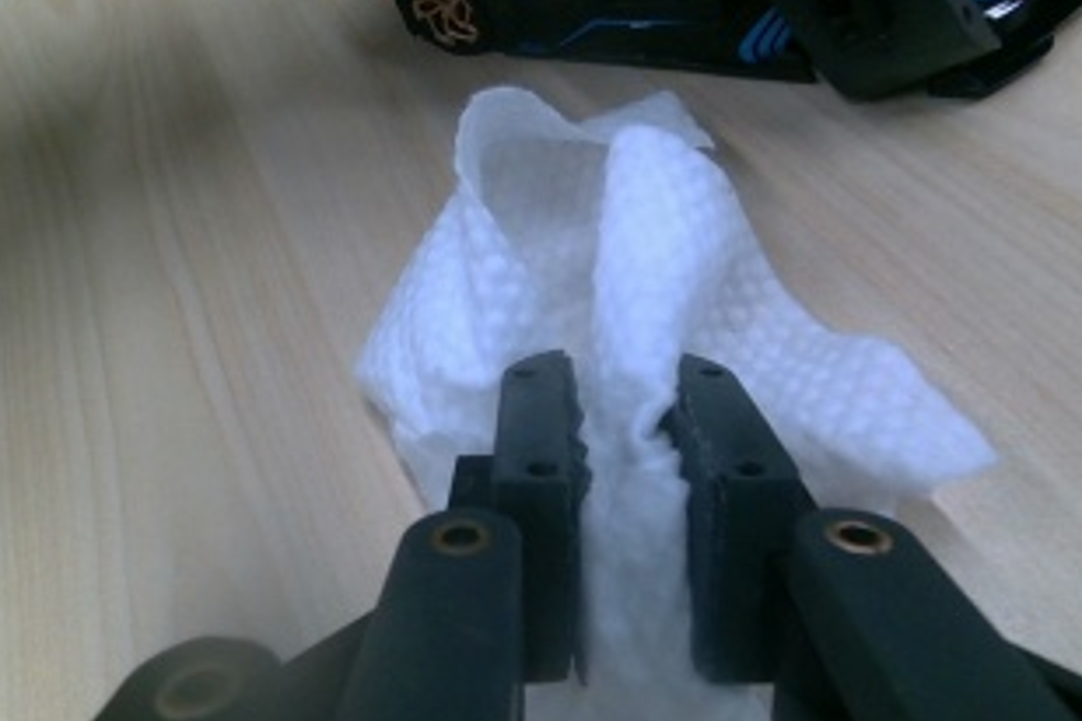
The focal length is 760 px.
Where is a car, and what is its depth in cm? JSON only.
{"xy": [877, 22], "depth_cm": 12.4}
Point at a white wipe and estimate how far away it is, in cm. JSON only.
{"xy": [635, 288], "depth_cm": 9.5}
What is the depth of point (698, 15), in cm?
14.4
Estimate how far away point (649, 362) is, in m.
0.091
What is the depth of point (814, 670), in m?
0.065
